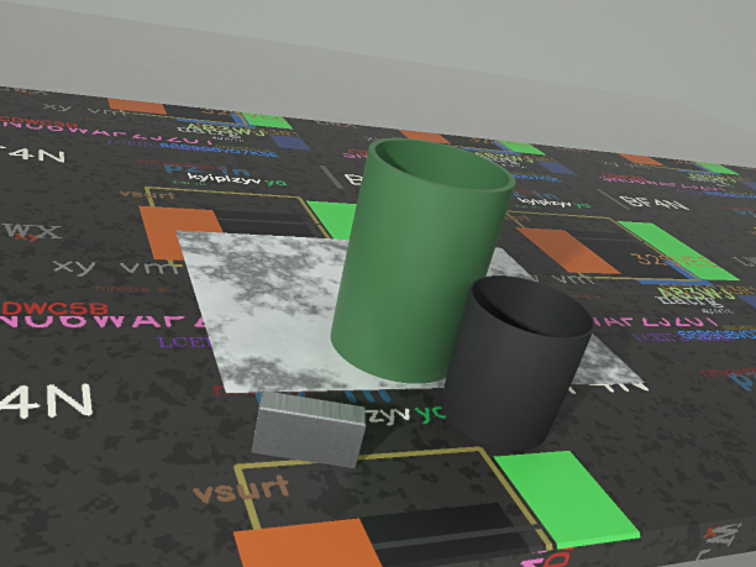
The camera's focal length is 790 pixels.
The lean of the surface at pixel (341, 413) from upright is 89°.
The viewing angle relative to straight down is 65°.
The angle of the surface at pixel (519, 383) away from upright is 2°.
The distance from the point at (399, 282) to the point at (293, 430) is 11.6 centimetres.
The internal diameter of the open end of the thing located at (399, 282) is 8.4 centimetres.
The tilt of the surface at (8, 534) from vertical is 90°.
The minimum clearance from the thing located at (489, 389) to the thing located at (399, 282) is 0.5 centimetres.
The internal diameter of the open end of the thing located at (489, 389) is 7.1 centimetres.
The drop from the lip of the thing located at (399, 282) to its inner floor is 12.6 centimetres.
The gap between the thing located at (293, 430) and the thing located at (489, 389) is 6.9 centimetres.
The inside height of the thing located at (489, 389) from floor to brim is 7.4 centimetres.
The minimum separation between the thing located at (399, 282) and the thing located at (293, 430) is 7.8 centimetres.
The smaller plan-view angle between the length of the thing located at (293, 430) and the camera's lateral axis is 2°.
